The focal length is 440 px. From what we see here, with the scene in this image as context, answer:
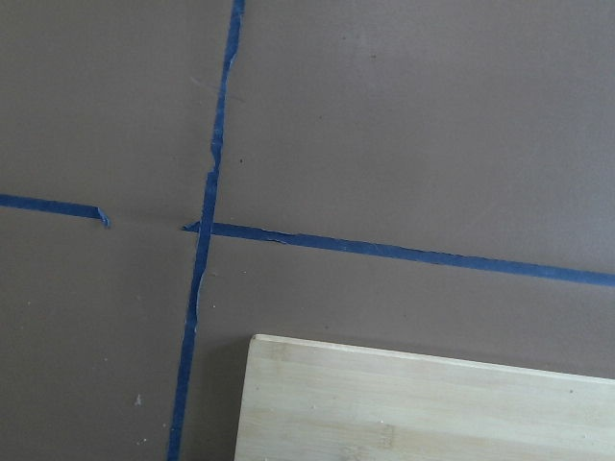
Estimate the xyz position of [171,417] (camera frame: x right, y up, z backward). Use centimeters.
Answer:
(-11.3, -15.5, -36.5)

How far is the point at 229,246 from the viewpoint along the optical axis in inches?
14.41

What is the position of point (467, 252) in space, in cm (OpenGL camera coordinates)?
(13.0, -1.9, -36.4)

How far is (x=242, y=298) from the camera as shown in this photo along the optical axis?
0.36m

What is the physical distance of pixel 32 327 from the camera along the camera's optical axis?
367mm

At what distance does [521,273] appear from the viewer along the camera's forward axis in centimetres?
36.4

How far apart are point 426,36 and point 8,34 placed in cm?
34.8

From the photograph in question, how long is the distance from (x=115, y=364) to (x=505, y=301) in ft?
1.06

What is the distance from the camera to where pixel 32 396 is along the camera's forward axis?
0.37m

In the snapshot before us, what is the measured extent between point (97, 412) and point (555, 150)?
1.425 feet

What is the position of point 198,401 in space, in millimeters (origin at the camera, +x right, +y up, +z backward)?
(-90, -142, -364)

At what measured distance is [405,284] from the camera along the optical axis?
36.4 cm

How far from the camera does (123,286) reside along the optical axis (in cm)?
36.7

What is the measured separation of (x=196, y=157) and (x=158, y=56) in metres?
0.09

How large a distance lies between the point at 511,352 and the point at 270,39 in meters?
0.33

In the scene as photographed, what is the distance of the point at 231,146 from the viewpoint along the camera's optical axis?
0.37 metres

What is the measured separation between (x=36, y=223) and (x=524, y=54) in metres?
0.43

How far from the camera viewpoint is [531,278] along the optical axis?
363 millimetres
